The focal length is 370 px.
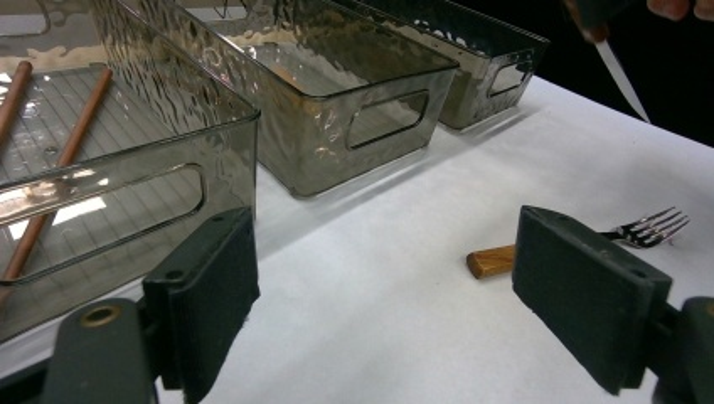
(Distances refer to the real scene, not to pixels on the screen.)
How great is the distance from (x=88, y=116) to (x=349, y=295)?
0.230 meters

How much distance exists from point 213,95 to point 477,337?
0.197 metres

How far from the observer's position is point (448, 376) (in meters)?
0.175

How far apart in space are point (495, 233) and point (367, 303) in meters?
0.118

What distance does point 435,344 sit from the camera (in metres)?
0.186

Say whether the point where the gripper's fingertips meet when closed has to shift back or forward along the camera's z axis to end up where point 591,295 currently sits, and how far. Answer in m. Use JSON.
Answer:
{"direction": "back", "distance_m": 0.040}

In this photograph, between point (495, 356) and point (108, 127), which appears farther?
point (108, 127)

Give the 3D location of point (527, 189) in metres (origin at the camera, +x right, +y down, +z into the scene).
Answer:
(0.148, -0.010, 0.311)

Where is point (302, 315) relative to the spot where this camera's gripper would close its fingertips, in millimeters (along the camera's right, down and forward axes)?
(-38, 51, 73)

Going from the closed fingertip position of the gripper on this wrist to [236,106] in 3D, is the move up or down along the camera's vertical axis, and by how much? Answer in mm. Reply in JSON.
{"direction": "up", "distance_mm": 57}

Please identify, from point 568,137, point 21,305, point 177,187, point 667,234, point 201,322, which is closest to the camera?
point 201,322

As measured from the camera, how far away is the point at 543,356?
19.2 cm

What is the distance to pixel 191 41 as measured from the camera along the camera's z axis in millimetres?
278

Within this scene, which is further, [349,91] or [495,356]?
[349,91]

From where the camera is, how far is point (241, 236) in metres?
0.086

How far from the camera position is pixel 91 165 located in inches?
5.16

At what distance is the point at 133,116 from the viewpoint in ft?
0.931

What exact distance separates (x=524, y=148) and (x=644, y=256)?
0.143m

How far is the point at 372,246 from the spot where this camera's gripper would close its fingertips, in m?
0.119

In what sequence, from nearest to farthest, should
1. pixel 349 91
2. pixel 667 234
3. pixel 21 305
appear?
pixel 21 305
pixel 349 91
pixel 667 234

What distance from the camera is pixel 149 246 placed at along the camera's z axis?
0.173 meters

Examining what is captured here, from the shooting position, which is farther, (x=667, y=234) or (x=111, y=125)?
(x=667, y=234)

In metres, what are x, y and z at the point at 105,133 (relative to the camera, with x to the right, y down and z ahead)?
(-0.181, -0.049, 0.262)

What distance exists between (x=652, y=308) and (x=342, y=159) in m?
0.201

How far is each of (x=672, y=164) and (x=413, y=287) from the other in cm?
38.3

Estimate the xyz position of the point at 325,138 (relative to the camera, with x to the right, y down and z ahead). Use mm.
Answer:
(-18, -39, 226)

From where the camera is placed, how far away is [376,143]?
0.269 m
